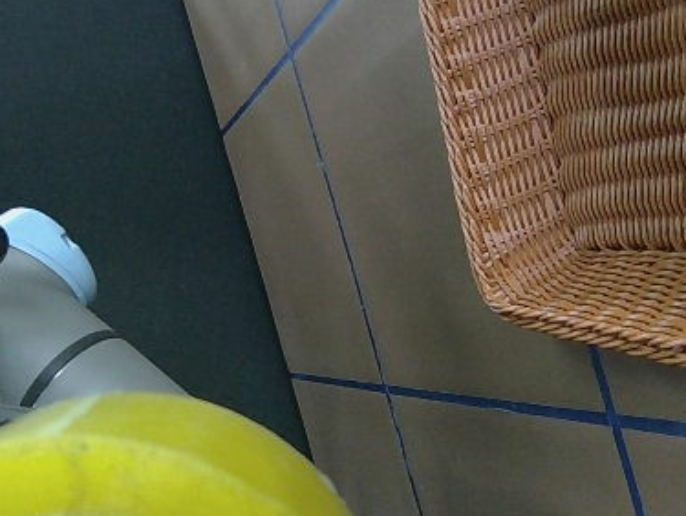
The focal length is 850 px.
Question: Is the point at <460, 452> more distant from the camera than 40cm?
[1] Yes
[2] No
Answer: [1] Yes

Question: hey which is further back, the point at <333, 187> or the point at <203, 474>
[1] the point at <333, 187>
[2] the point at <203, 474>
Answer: [1] the point at <333, 187>

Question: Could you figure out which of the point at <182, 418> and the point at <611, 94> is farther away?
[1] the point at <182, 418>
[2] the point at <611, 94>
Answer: [2] the point at <611, 94>

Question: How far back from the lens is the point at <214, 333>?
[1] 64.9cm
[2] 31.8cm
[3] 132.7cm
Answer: [3] 132.7cm

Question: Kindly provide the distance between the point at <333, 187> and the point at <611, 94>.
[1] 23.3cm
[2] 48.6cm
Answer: [2] 48.6cm

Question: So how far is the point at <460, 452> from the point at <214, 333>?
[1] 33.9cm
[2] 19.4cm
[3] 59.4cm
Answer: [3] 59.4cm

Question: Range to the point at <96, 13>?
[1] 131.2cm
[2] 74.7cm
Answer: [1] 131.2cm

